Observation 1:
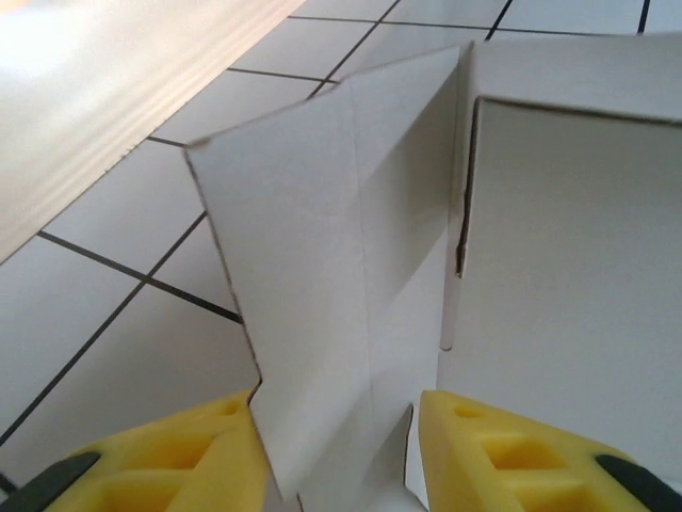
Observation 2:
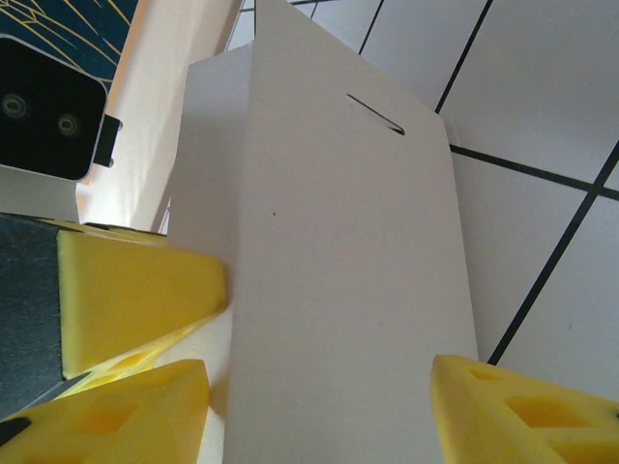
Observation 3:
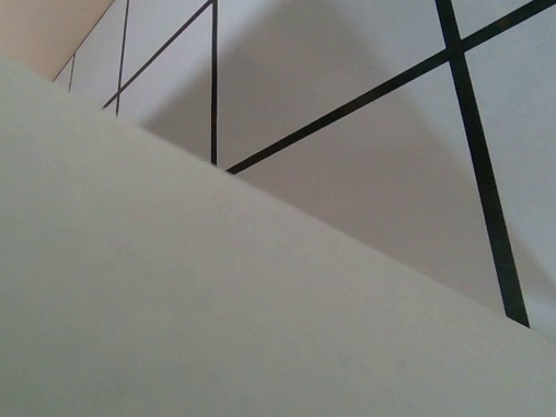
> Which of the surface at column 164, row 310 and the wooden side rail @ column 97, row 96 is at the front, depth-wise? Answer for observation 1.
surface at column 164, row 310
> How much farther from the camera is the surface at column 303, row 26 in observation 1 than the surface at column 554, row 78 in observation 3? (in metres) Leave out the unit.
0.296
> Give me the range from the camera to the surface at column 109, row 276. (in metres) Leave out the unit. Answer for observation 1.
0.228
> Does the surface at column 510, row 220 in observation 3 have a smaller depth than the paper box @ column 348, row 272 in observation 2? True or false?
True
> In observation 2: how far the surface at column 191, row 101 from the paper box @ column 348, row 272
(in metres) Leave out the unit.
0.079
